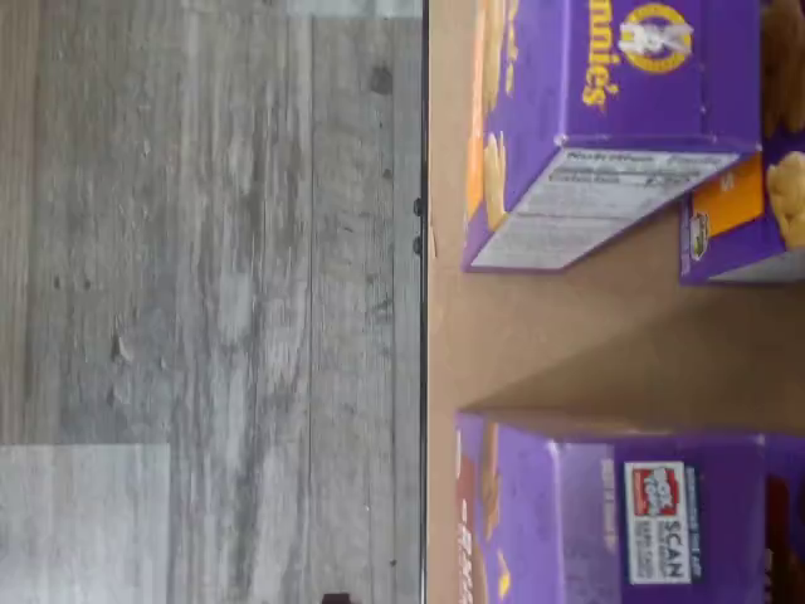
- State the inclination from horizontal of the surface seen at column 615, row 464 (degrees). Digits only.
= 5
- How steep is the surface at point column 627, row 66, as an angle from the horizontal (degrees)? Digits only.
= 5
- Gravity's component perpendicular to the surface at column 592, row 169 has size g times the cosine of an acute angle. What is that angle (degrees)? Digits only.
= 90
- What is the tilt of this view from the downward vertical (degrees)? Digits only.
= 6
